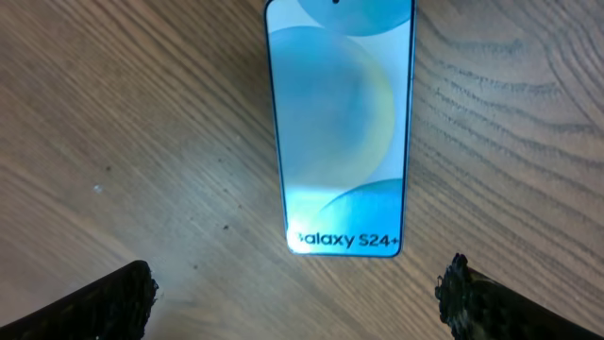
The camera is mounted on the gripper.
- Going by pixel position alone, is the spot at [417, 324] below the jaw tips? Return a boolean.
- True.
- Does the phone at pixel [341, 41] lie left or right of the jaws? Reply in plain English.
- Easy: right.
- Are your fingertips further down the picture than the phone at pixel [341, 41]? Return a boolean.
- True.
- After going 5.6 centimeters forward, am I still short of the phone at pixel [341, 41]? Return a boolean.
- True
